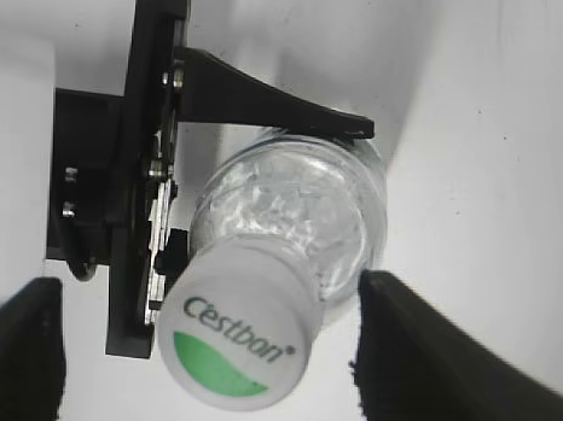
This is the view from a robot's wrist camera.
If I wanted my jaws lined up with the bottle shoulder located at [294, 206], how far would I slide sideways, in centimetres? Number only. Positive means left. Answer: -2.4
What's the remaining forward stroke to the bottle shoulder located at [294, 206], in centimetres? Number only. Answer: 5.0
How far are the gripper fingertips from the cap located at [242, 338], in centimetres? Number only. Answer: 0.8
